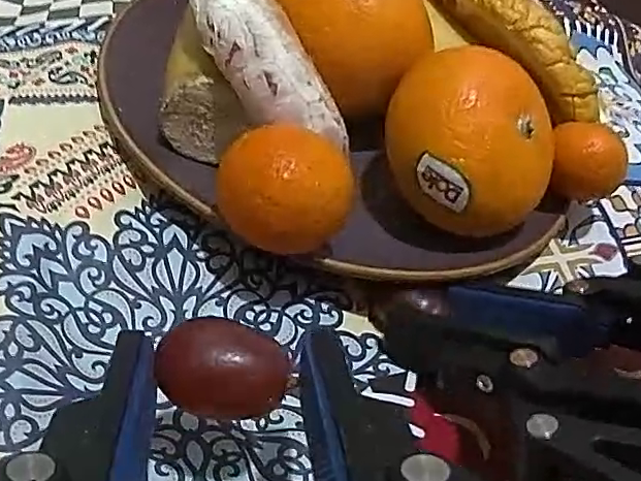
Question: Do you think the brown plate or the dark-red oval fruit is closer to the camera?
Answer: The dark-red oval fruit, I think.

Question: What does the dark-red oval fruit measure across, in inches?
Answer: About 1.0 inches, judging by the image.

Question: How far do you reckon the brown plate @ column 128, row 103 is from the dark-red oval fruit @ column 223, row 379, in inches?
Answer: Somewhere around 5.1 inches.

